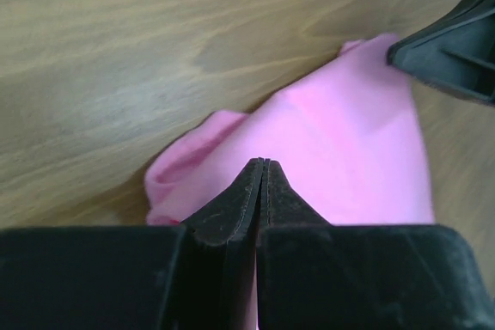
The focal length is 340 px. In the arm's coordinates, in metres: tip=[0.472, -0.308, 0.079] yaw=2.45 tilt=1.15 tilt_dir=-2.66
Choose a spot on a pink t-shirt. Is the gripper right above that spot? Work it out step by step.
Pink t-shirt: at (361, 167)
Going straight down, the gripper lands at: (224, 165)
Offset right in the picture ≈ 0.131 m
Offset up in the picture ≈ -0.001 m
Picture right, in the arm's axes = (cos(yaw), sin(yaw)) = (cos(2.45), sin(2.45)) = (-0.770, 0.638)
Picture up, in the arm's axes = (-sin(yaw), cos(yaw)) = (-0.638, -0.770)
Move = offset right × picture right + offset up × picture up = 0.131 × (-0.770, 0.638) + (-0.001) × (-0.638, -0.770) = (-0.100, 0.084) m
Goal = tip + move = (0.472, -0.308) + (-0.100, 0.084) = (0.372, -0.224) m
Length of the move = √((-0.100)² + 0.084²) = 0.131 m
Lined up (within 0.02 m)? 0.131 ≥ 0.02, so no
